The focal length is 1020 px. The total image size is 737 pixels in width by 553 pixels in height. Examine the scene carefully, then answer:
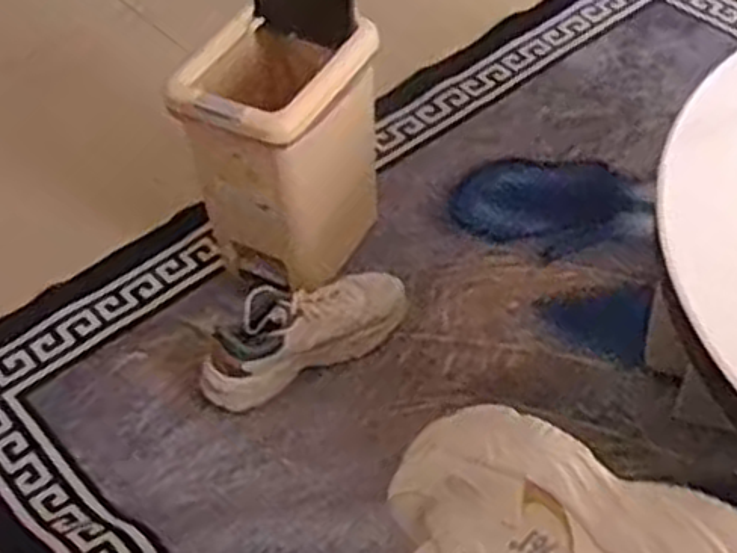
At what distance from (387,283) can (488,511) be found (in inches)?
32.02

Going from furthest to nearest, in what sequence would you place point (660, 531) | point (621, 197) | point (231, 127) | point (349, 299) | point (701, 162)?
point (621, 197)
point (349, 299)
point (231, 127)
point (701, 162)
point (660, 531)

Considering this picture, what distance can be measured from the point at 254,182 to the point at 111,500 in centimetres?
43.9

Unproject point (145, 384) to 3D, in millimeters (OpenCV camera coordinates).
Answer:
(-294, 143, 1361)

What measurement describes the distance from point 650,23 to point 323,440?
104.4 cm

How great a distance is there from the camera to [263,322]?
1317 mm

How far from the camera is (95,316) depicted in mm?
1420

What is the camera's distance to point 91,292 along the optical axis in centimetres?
144.1

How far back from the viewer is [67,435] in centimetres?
130.0

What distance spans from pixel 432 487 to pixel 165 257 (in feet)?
3.097

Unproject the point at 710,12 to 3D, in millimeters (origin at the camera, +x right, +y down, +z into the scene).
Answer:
(651, -502, 1929)

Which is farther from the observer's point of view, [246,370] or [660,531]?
[246,370]

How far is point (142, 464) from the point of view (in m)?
1.281

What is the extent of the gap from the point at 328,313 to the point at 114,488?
33.9 cm

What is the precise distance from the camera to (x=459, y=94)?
176.3cm

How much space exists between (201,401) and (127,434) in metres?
0.101

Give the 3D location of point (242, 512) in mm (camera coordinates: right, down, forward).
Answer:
(-143, 269, 1169)

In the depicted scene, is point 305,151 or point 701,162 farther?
point 305,151

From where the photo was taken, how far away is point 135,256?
1491 millimetres

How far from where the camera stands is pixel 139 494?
4.112 ft

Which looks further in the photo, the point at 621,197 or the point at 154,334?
the point at 621,197

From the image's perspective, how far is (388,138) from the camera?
5.520 ft

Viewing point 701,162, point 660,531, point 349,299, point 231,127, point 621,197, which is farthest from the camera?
point 621,197
